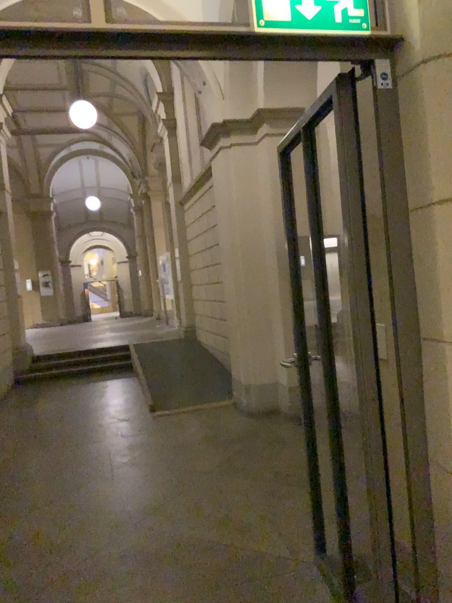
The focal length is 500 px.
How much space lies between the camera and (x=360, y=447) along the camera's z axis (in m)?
1.90

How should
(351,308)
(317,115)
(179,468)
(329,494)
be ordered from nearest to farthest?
(351,308) < (317,115) < (329,494) < (179,468)

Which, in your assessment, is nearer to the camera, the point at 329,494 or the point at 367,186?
the point at 367,186

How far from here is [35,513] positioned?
3365mm

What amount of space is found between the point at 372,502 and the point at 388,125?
1.27m

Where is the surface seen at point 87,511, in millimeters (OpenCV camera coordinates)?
(-911, 1427, 3322)

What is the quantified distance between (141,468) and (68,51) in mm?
3343

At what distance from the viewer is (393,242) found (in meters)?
1.59

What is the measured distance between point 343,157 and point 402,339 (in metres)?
0.63

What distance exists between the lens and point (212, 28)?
138cm

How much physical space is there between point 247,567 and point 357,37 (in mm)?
2381

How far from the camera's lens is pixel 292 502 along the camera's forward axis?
126 inches

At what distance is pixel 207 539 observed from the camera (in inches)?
111

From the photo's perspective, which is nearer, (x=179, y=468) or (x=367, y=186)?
(x=367, y=186)

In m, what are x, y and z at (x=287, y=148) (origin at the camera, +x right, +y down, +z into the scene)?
(0.26, -0.61, 2.10)

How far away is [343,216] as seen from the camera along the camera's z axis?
68.4 inches

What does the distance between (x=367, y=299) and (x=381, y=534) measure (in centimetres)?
81

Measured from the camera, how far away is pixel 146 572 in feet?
8.41

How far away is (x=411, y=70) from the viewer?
58.2 inches

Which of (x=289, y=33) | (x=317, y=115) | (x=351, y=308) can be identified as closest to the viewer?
(x=289, y=33)

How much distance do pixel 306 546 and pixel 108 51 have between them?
247cm

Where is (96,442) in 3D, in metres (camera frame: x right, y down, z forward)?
(-1.22, 1.40, 4.77)
